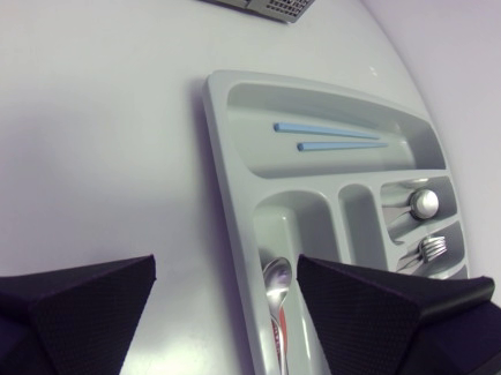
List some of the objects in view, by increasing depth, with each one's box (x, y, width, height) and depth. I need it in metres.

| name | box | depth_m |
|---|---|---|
| blue chopstick | [274, 122, 106, 18] | 0.212 |
| metal fork | [397, 237, 50, 35] | 0.278 |
| metal spoon | [388, 188, 51, 32] | 0.286 |

